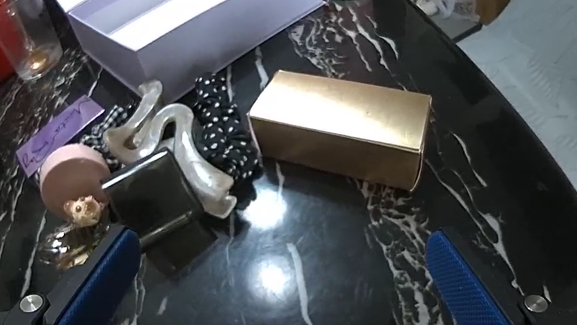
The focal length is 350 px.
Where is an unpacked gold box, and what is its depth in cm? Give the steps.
Location: (348, 128)
Endpoints: (250, 111), (424, 144)
Size in pixels = sqrt((424 - 250)^2 + (144 - 111)^2) = 177 px
Actual size: about 9.7 cm
Depth = focal length * actual size / size in pixels = 350 * 9.7 / 177 = 19.2 cm
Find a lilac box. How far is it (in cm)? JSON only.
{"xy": [166, 8], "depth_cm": 42.8}
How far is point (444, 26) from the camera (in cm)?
161.3
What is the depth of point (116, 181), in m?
0.17
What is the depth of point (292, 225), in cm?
18.4
